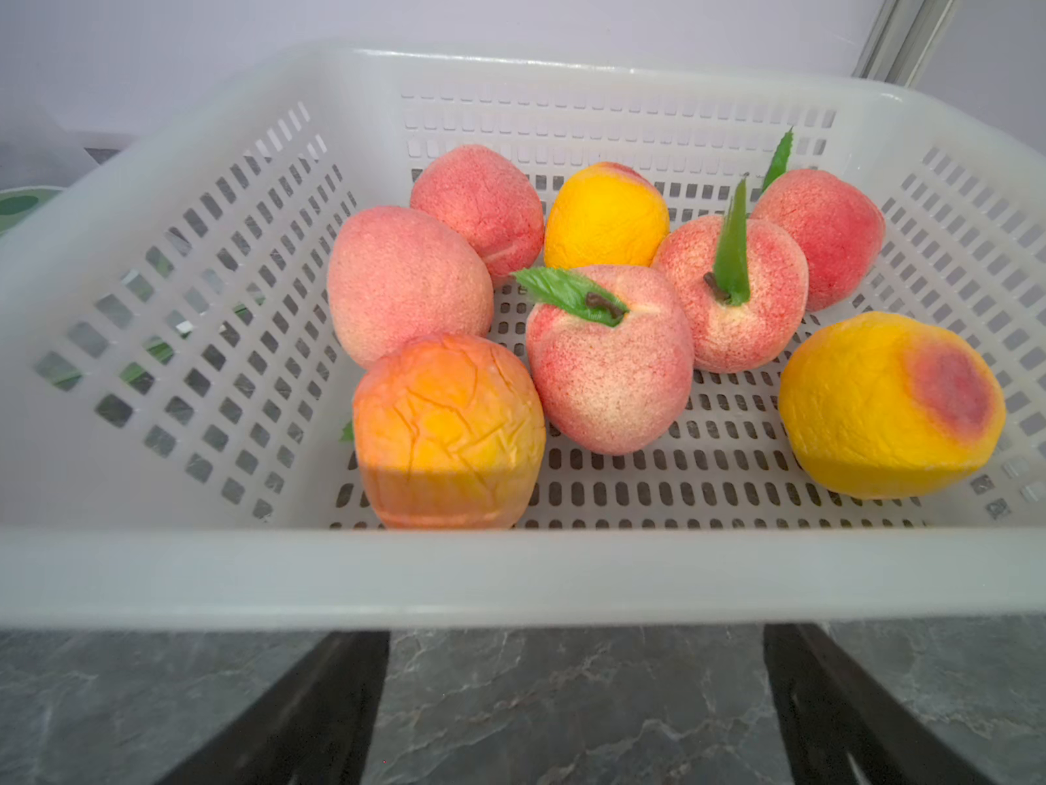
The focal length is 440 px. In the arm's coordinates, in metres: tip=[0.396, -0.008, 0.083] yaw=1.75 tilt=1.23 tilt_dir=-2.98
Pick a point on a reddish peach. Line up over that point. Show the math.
Reddish peach: at (828, 216)
Spot straight below the gripper: (575, 633)
Error right in the picture ≈ 0.126 m
Error up in the picture ≈ 0.180 m
Picture right, in the arm's axes = (cos(yaw), sin(yaw)) = (cos(1.75), sin(1.75)) = (-0.178, 0.984)
Picture up, in the arm's axes = (-sin(yaw), cos(yaw)) = (-0.984, -0.178)
Move = error right · picture right + error up · picture up = 0.126 · (-0.178, 0.984) + 0.180 · (-0.984, -0.178) = (-0.200, 0.092) m
New position = tip + move = (0.396, -0.008) + (-0.200, 0.092) = (0.196, 0.084) m
Distance to move = √((-0.200)² + 0.092²) = 0.220 m
Lined up to begin with (within 0.02 m)? 0.220 ≥ 0.02, so no
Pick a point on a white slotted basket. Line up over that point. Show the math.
White slotted basket: at (153, 492)
Spot straight below the gripper: (575, 633)
Error right in the picture ≈ -0.114 m
Error up in the picture ≈ 0.032 m
Picture right, in the arm's axes = (cos(yaw), sin(yaw)) = (cos(1.75), sin(1.75)) = (-0.178, 0.984)
Picture up, in the arm's axes = (-sin(yaw), cos(yaw)) = (-0.984, -0.178)
Move = error right · picture right + error up · picture up = -0.114 · (-0.178, 0.984) + 0.032 · (-0.984, -0.178) = (-0.011, -0.118) m
New position = tip + move = (0.396, -0.008) + (-0.011, -0.118) = (0.385, -0.126) m
Distance to move = √((-0.011)² + (-0.118)²) = 0.119 m
Lined up to begin with (within 0.02 m)? 0.119 ≥ 0.02, so no
